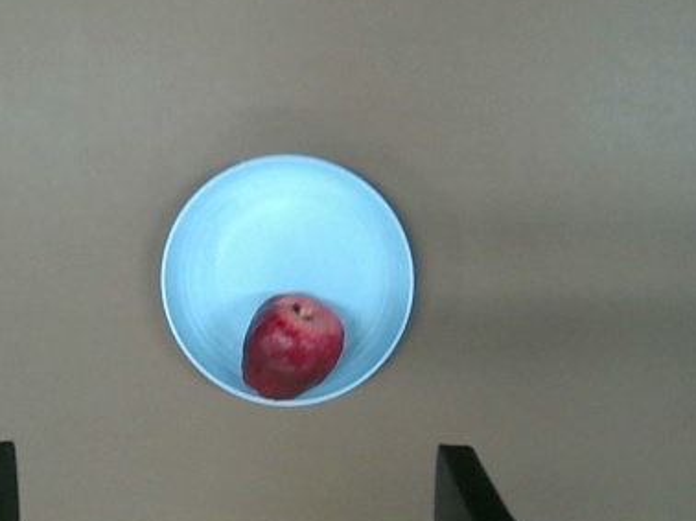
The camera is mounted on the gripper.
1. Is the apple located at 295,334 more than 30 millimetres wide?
Yes.
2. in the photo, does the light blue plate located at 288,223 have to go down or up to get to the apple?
Down.
